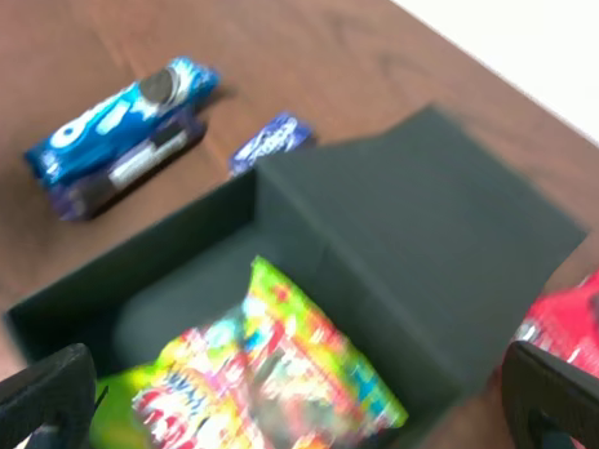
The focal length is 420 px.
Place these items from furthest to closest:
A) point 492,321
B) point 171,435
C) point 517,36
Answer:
point 517,36 > point 492,321 > point 171,435

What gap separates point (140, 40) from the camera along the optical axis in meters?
0.461

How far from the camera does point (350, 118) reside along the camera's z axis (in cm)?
43.6

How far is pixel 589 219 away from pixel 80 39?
559 mm

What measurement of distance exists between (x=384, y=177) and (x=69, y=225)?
266 millimetres

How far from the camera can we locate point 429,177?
0.401 meters

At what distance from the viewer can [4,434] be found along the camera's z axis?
69mm

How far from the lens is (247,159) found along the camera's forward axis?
36.4cm

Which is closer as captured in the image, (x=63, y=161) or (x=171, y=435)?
(x=171, y=435)

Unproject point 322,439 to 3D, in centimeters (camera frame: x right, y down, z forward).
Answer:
(1.4, 13.6, 26.4)

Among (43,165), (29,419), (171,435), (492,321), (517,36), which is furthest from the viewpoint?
(517,36)

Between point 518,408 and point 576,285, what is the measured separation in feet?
1.116

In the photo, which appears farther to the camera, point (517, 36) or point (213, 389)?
point (517, 36)

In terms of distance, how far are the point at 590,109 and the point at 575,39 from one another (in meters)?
0.076

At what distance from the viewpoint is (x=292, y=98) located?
441 millimetres

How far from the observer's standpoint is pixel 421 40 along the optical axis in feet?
1.685

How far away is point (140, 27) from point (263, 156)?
0.295m

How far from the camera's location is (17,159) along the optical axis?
368mm

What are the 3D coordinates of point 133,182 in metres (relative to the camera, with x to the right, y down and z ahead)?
(-0.147, -0.037, 0.367)

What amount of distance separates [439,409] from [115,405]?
20.0cm

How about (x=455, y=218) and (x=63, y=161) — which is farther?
(x=455, y=218)

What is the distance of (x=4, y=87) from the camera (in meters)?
0.409

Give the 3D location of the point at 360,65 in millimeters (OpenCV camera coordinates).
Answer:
(70, -183, 480)
